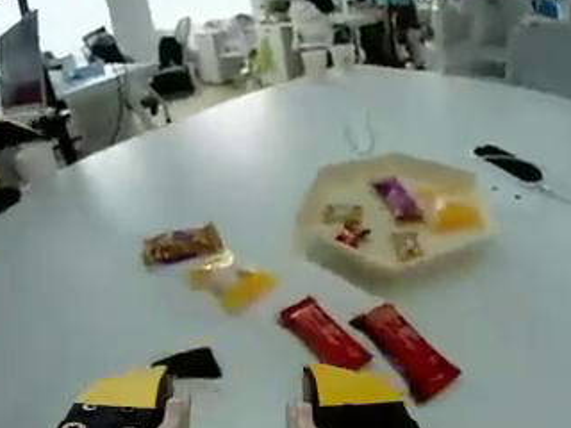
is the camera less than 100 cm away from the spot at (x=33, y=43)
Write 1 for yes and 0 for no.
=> 1
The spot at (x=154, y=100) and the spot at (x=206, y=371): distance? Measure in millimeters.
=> 2386 mm
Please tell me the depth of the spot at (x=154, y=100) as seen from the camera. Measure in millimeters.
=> 2327 mm
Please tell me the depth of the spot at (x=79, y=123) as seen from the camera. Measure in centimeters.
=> 235.6 cm
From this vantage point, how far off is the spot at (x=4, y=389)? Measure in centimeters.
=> 23.5 cm
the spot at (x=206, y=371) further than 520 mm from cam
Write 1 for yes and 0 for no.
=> 0
